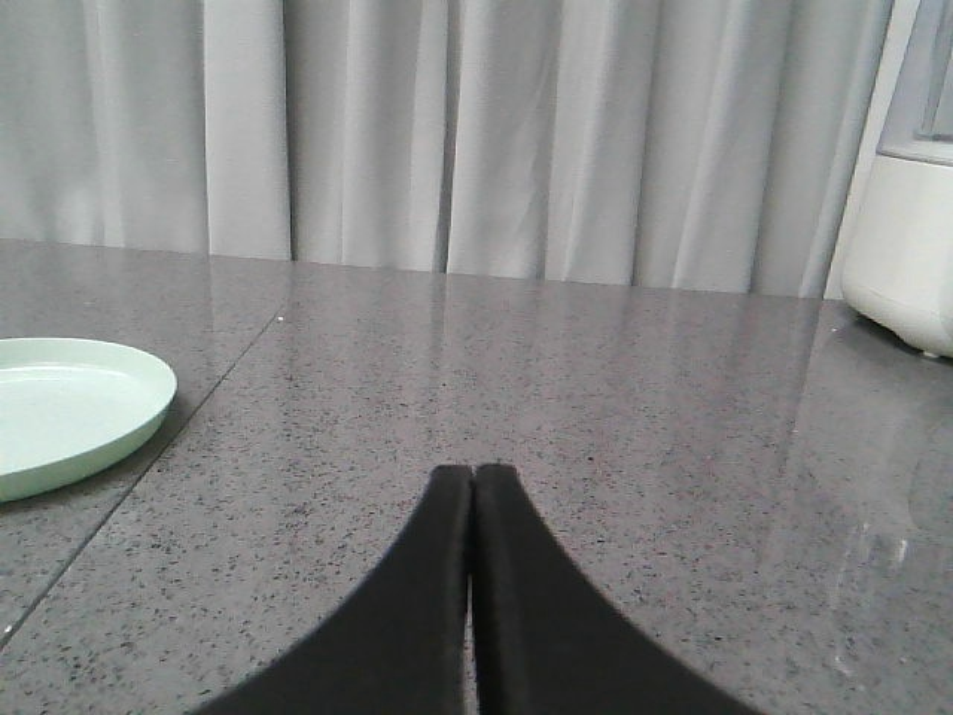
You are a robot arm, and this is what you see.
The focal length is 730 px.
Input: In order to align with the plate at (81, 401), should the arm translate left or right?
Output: left
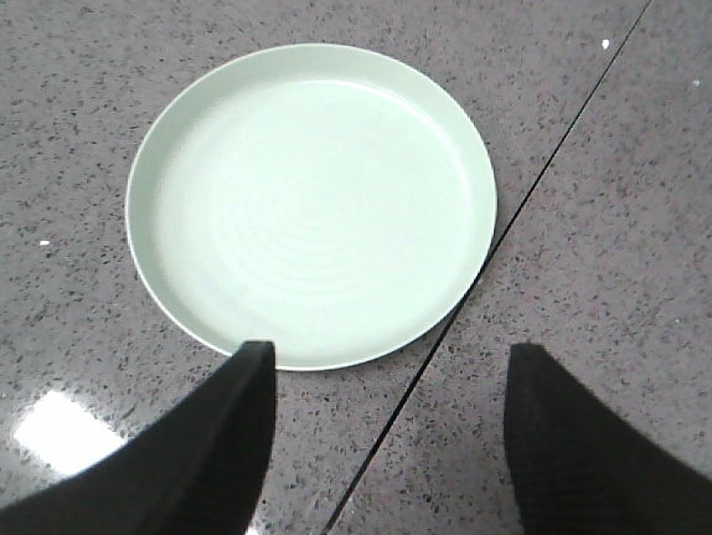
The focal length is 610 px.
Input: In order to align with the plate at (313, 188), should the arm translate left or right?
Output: left
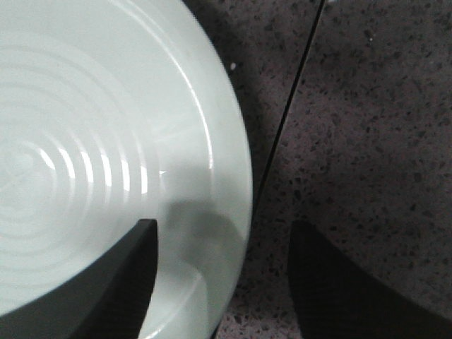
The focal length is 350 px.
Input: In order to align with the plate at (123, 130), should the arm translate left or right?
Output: left
